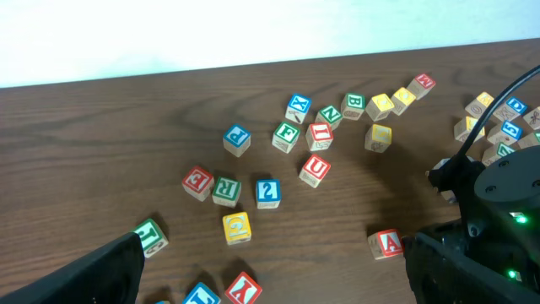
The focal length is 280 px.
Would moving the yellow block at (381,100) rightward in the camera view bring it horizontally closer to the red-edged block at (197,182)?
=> no
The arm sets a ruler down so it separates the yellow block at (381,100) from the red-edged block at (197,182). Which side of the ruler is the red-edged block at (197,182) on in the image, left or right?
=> left
